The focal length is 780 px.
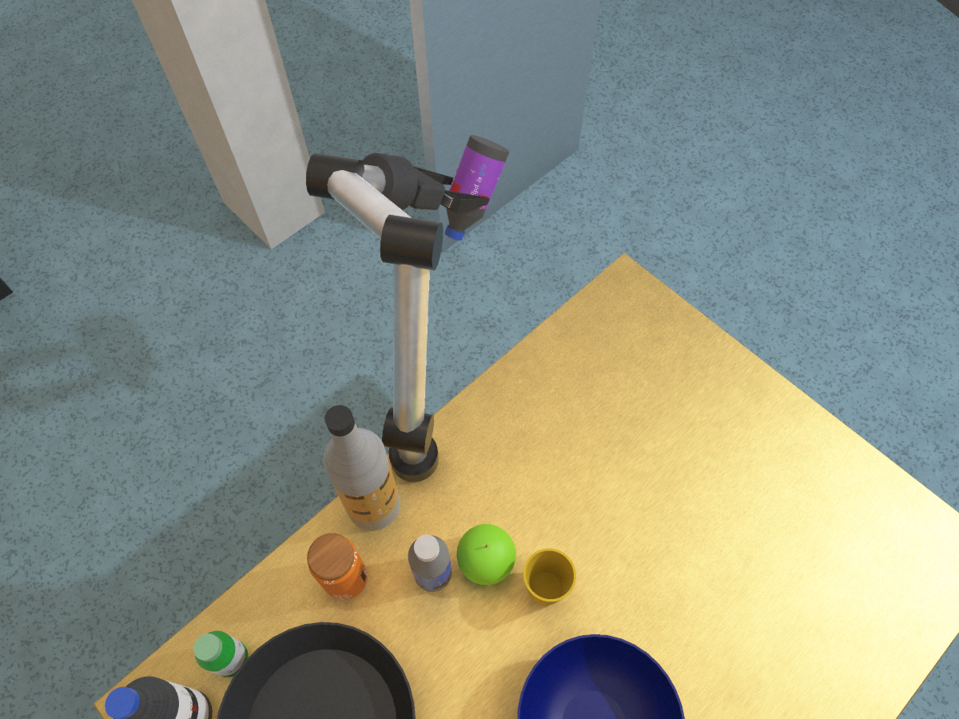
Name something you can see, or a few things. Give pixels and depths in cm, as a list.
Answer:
- jar [337, 566]: 94.3 cm

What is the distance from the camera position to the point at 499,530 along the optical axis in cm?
102.6

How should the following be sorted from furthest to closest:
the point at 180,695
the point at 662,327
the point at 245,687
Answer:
the point at 662,327 > the point at 245,687 > the point at 180,695

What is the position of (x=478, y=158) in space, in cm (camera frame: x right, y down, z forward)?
(-0.2, -29.9, 115.7)

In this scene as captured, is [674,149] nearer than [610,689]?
No

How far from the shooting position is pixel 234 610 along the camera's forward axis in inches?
40.80

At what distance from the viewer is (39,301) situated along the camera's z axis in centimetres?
198.9

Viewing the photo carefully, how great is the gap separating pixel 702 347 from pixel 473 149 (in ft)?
1.538

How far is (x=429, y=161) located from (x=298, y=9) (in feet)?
3.688

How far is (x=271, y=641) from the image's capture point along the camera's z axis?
38.38 inches

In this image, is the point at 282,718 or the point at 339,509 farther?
the point at 339,509

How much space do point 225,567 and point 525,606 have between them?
0.878m

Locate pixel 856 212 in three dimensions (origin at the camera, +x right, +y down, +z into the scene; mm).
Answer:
(1023, -398, 2109)

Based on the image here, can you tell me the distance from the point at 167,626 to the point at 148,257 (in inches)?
37.93

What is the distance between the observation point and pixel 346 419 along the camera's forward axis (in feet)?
2.753

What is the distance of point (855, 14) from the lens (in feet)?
8.174

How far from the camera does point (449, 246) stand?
2.054m

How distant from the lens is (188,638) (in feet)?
3.346
